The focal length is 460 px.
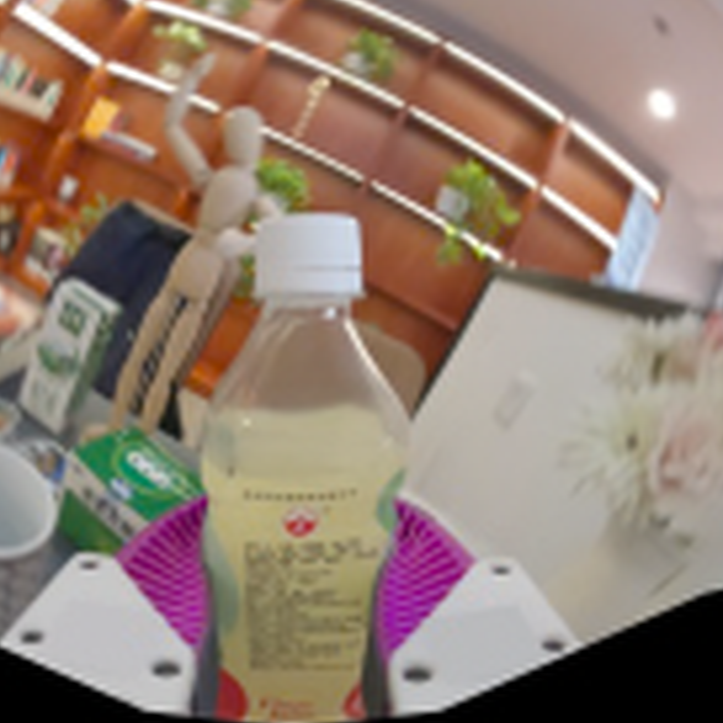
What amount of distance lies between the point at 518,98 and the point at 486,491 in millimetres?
2200

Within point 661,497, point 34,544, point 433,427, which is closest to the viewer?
point 34,544

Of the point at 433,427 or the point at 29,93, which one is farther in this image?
the point at 29,93

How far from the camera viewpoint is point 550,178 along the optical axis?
2.193 m

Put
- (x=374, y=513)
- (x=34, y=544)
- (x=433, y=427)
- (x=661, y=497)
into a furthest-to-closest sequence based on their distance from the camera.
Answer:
(x=433, y=427), (x=661, y=497), (x=34, y=544), (x=374, y=513)

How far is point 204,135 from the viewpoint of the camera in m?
2.121

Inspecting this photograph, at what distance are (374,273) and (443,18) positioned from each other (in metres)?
1.474

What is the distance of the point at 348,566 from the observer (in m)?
0.113

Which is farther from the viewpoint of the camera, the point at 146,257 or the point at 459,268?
the point at 459,268

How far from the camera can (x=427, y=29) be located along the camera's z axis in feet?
6.422

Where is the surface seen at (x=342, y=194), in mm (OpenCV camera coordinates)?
(-82, -854, 2278)

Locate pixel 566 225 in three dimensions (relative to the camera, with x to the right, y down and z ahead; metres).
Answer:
(1.200, -0.731, 2.404)

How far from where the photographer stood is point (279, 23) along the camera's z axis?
6.185 ft

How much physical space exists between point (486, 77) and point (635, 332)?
2342 millimetres

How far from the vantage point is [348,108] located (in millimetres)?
2160

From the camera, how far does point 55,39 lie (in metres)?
1.429

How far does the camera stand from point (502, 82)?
6.783ft

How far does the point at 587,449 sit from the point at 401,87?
2.393m

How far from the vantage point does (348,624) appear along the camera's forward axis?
0.117 meters

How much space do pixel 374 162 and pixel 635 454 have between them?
2.202 metres

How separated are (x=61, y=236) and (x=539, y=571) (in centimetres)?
266.7

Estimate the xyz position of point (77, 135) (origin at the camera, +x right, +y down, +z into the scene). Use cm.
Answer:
(-153.7, -121.8, 197.2)

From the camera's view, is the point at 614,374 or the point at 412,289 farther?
the point at 412,289
